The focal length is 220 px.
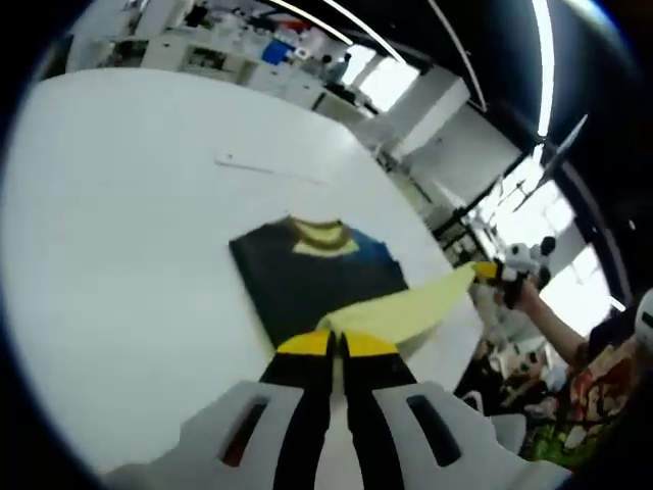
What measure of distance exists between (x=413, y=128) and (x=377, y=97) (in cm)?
163.7

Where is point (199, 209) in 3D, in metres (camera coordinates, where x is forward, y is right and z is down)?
(0.261, -0.192, -0.042)

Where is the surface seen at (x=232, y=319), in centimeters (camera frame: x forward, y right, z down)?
(20.7, -11.3, 8.7)

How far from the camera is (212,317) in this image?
0.193m

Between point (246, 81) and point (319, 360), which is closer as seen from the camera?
point (319, 360)

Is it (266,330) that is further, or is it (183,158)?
(183,158)

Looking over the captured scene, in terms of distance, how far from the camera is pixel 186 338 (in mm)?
161

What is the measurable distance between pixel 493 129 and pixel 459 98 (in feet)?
3.198

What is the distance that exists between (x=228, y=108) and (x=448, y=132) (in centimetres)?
479.5

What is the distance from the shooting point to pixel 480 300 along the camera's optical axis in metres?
1.372

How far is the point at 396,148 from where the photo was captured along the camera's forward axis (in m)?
3.724

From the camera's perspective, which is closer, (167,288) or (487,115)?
(167,288)

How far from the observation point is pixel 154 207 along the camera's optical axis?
8.35 inches

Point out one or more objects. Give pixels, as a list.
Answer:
- yellow cloth (408,306)

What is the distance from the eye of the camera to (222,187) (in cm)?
31.3

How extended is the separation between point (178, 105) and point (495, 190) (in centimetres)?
119.1

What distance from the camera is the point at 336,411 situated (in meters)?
0.197

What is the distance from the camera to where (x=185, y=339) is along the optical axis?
0.523ft
